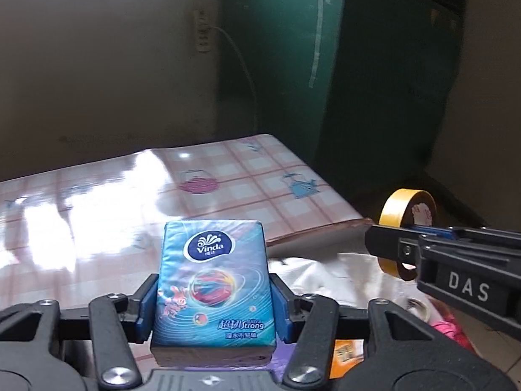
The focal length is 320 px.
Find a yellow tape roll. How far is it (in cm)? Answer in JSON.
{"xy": [406, 208], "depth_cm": 15.4}
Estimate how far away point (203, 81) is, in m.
1.12
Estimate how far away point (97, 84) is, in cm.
95.0
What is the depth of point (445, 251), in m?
0.09
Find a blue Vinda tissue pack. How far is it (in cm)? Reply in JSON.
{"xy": [214, 317], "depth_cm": 11.8}
